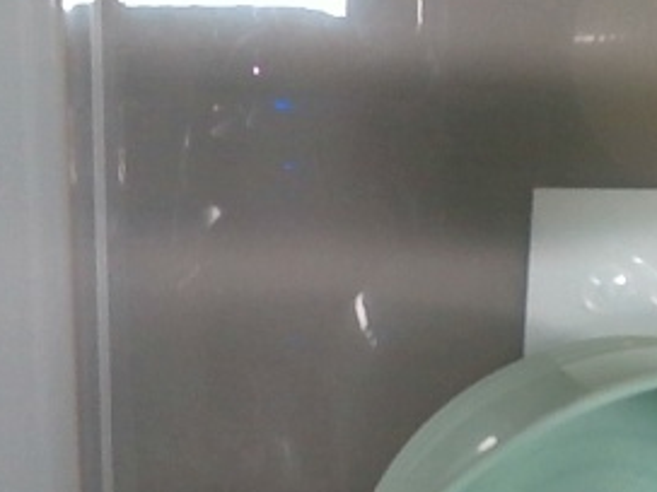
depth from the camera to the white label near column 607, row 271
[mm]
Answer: around 196 millimeters
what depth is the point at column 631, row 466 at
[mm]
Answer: around 191 millimeters
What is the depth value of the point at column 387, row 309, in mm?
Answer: around 196 millimeters
